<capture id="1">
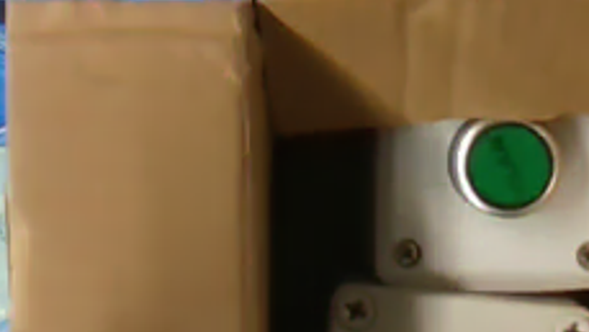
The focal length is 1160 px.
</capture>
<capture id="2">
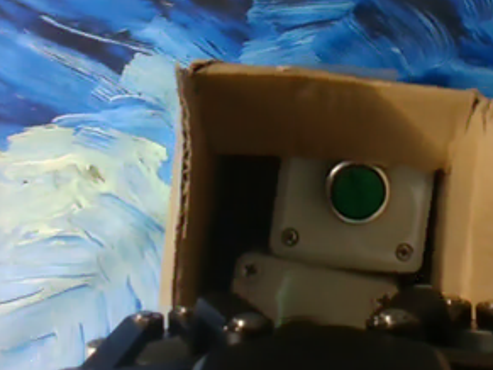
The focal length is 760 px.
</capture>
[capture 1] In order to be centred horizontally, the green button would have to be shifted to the left.
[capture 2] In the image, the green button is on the right.
